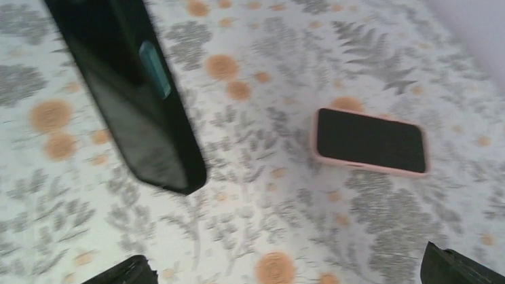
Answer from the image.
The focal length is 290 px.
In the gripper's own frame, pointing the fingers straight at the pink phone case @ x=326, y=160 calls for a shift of 3.5 centimetres right and 6.8 centimetres down.
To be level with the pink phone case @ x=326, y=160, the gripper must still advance 23.9 centimetres.
